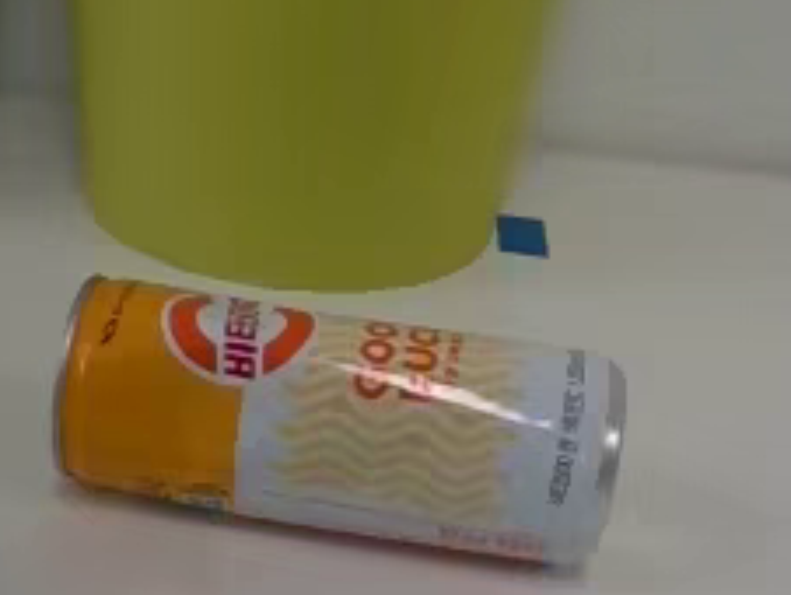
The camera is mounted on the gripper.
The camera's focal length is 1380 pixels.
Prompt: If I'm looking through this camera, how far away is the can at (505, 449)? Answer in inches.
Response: The depth is 12 in.

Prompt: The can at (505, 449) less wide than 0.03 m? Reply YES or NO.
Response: NO

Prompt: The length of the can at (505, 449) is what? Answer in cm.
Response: 13 cm or so.

